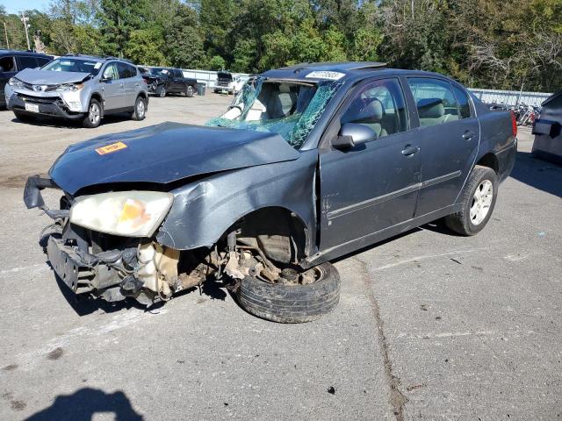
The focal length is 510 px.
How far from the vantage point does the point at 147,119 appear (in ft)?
52.5

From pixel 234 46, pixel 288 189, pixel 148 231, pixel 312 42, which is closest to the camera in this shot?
pixel 148 231

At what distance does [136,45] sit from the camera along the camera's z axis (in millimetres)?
52031

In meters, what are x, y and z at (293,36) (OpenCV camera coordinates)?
(1.09, -14.97, 43.50)

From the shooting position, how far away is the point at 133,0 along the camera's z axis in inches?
2025

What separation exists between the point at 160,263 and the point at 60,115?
9986 mm

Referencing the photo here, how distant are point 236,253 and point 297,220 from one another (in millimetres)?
487

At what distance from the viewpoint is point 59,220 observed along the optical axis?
355cm

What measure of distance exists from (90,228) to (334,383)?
171cm

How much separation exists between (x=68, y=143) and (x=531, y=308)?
9164mm

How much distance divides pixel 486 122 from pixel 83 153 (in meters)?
3.99

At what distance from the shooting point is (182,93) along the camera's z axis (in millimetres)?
29109

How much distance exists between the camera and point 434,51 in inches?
1484

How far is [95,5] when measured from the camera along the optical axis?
60.8m

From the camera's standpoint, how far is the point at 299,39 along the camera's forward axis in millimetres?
41969

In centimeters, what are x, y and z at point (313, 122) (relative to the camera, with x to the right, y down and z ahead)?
(24, -67, 385)

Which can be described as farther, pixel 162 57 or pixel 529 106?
pixel 162 57

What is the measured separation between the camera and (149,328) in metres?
3.55

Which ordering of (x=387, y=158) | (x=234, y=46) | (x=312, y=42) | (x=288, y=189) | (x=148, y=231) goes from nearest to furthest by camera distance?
(x=148, y=231) → (x=288, y=189) → (x=387, y=158) → (x=312, y=42) → (x=234, y=46)

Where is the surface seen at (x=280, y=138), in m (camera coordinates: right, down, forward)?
(0.00, -0.51, 3.59)

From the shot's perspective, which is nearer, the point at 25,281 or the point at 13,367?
the point at 13,367

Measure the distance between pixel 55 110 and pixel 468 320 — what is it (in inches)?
424

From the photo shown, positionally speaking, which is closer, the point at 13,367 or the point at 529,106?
the point at 13,367
